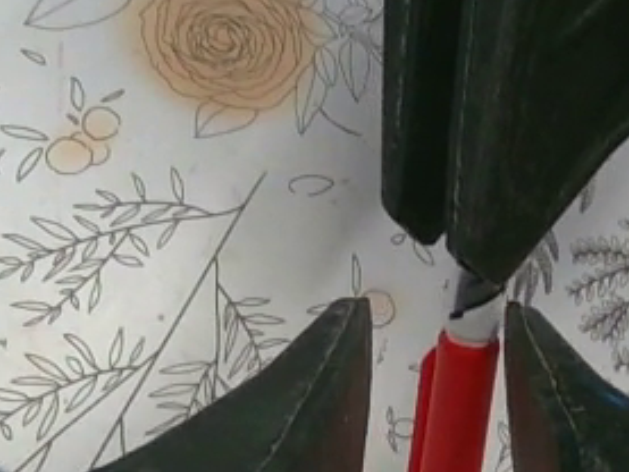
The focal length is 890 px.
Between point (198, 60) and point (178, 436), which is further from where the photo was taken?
point (198, 60)

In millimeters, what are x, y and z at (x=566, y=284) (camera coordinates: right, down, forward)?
(65, 13, 222)

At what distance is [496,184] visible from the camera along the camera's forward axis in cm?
12.4

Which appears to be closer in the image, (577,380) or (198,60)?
(577,380)

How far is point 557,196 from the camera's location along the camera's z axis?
0.133 metres

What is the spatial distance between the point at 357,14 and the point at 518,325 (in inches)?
4.95

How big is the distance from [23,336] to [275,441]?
11.8 centimetres

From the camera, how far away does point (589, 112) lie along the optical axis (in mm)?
129

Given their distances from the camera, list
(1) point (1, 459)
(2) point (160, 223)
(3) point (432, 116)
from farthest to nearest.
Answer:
(2) point (160, 223)
(1) point (1, 459)
(3) point (432, 116)

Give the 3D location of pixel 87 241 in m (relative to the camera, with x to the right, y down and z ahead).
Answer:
(-0.049, 0.001, 0.203)

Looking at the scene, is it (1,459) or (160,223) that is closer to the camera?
(1,459)

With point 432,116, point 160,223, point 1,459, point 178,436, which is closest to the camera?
point 178,436

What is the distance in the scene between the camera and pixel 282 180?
216 mm

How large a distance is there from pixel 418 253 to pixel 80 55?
3.61 inches

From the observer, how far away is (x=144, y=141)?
212mm

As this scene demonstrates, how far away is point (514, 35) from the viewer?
0.114m

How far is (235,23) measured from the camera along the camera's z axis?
0.226m

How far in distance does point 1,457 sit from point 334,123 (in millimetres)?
104

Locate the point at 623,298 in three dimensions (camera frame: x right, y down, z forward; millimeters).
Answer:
(80, 16, 225)

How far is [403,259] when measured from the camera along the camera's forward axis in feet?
0.708

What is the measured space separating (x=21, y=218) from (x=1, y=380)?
3.4cm

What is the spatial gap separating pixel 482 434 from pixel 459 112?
0.207ft

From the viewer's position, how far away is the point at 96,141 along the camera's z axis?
0.210 meters
